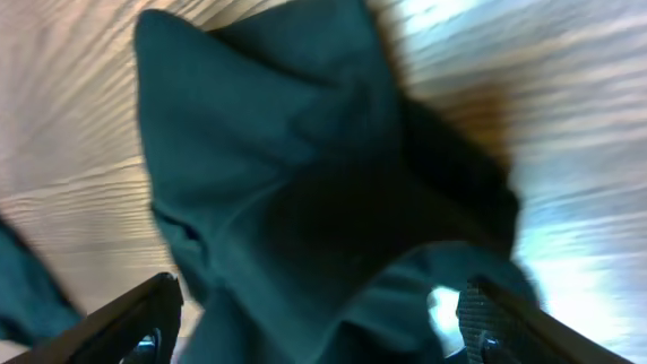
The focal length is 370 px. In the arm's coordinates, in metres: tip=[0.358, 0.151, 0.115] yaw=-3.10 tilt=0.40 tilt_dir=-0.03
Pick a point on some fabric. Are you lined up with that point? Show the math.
Fabric: at (346, 165)
Going straight down, the gripper lands at: (405, 146)
Error right in the picture ≈ -0.026 m
Error up in the picture ≈ -0.008 m
Picture right, in the arm's axes = (cos(yaw), sin(yaw)) = (cos(-3.10), sin(-3.10)) = (-0.999, -0.042)
Picture up, in the arm's axes = (-sin(yaw), cos(yaw)) = (0.042, -0.999)
Move = error right × picture right + error up × picture up = -0.026 × (-0.999, -0.042) + (-0.008) × (0.042, -0.999) = (0.026, 0.009) m
Target = tip + move = (0.358, 0.151) + (0.026, 0.009) = (0.384, 0.160) m
Distance to move = √(0.026² + 0.009²) = 0.028 m
Lined up (within 0.02 m)? 0.028 ≥ 0.02, so no
